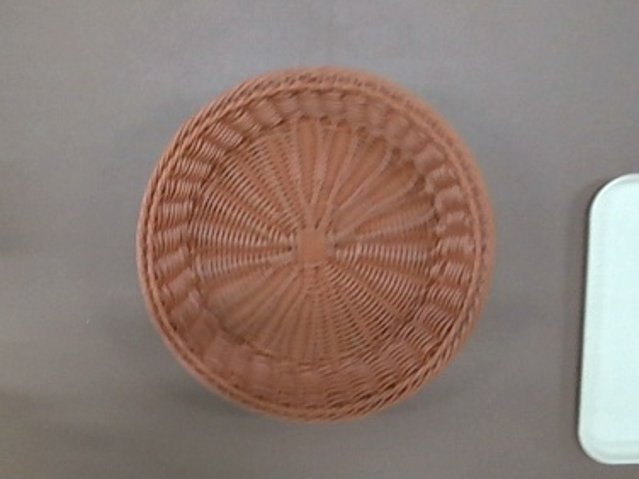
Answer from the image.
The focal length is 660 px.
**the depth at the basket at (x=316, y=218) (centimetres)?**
57.9 cm

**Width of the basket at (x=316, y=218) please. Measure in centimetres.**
28.9 cm

